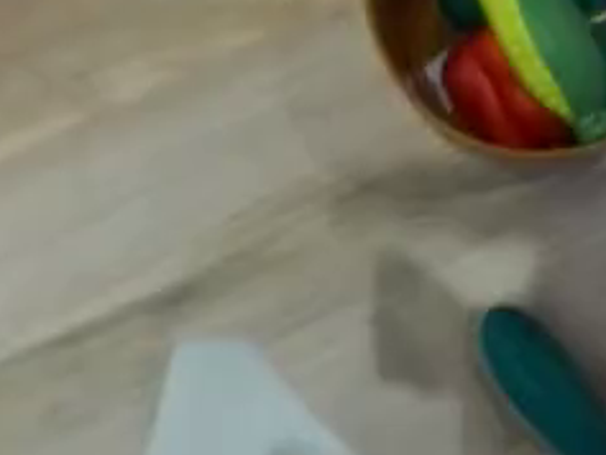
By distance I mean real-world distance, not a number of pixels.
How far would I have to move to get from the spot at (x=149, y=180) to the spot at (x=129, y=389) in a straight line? about 11 cm
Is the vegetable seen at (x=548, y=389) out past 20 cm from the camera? yes
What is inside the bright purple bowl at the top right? The bowl is brown or orange, not purple.
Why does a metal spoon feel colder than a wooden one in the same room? Metal conducts heat away from your hand faster than wood does.
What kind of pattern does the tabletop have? It has a pale wood-grain pattern with darker streaks running diagonally.
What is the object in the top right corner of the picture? A bowl with colorful items in it
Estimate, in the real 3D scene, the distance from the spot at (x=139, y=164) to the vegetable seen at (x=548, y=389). about 23 cm
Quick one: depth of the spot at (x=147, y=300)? about 48 cm
